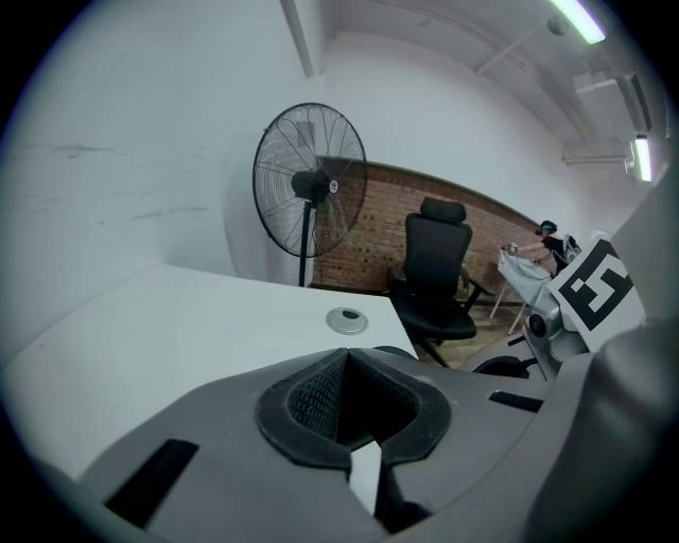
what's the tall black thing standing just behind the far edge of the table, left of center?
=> a pedestal fan
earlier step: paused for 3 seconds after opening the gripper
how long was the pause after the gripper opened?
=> the pause lasted 3 seconds.
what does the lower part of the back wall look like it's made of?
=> reddish-brown brick
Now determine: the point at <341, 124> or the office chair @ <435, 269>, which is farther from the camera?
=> the office chair @ <435, 269>
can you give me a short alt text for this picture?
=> fisheye gripper view of a workspace
